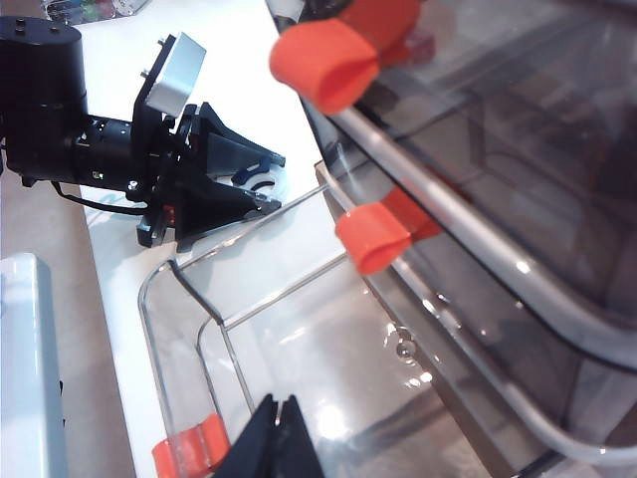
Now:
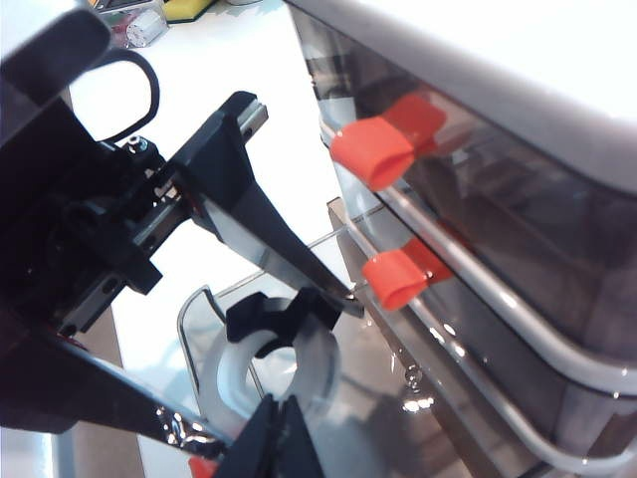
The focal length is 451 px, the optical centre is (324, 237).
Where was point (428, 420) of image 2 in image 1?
[428, 396]
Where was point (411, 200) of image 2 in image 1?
[386, 136]
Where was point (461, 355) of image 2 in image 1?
[455, 325]
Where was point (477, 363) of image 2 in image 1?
[473, 336]
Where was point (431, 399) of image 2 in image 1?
[429, 374]
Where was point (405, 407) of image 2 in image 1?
[404, 382]
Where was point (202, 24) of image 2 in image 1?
out of view
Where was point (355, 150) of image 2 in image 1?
[299, 60]
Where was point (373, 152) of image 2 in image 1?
[322, 60]
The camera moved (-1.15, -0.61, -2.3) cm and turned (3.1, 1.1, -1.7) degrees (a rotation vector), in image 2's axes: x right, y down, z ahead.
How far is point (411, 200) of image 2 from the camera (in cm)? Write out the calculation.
Match in image 1: (386, 136)
Lens distortion: small
Without the rotation = (386, 136) rotated by (-3.1, -1.1, 1.7) degrees = (379, 163)
Disparity in y = 163 − 200 = -37 px
Pixels from centre = 163 − 237 = -74 px
Depth = (focal length × move down − pixels from centre × move ahead) / disparity = (451 × (-0.61) − (-74) × (-2.3)) / (-37) = (-275.11 − 170.2) / (-37) = -445.31 / (-37) = 12.0 cm
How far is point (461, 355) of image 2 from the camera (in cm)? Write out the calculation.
Match in image 1: (455, 325)
Lens distortion: small
Without the rotation = (455, 325) rotated by (-3.1, -1.1, 1.7) degrees = (444, 354)
Disparity in x = 444 − 461 = -17 px
Pixels from centre = 444 − 324 = 120 px
Depth = (focal length × move right − pixels from centre × move ahead) / disparity = (451 × (-1.15) − 120 × (-2.3)) / (-17) = (-518.65 − (-276)) / (-17) = -242.65 / (-17) = 14.3 cm
